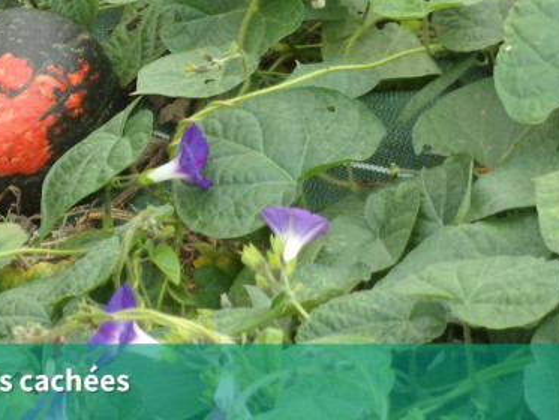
Query: Depth reading at the round gourd seen at (18,96) (feet)?
Result: 5 feet
Query: Estimate the distance between the camera and the green leaf seen at (272,155). Use feet.
Result: 5 feet
Query: The twining stem seen at (301,80) and pixel (546,290): which of them is farther from the lens?
Result: the twining stem seen at (301,80)
Query: Camera distance of the purple morning glory flower seen at (186,161) (feet)?
Result: 5 feet
Query: I need to know if pixel (408,228) is closer than 7 feet to the camera. Yes or no?
Result: yes
Query: Give an estimate of the distance between the round gourd seen at (18,96) and the green leaf seen at (272,155). Use feet.
Result: 1 foot
Query: How much distance separates the camera from pixel (357,17) (feet)?
Result: 5 feet
